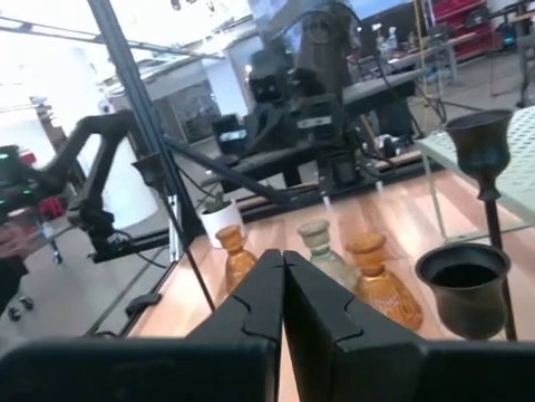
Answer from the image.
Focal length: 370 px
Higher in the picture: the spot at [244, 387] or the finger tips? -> the finger tips
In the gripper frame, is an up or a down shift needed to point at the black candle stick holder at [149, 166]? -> down
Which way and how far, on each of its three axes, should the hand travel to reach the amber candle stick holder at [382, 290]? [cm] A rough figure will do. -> 12cm right, 14cm down and 20cm forward
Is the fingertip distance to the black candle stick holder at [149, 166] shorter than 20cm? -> no
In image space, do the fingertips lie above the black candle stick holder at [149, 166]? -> no
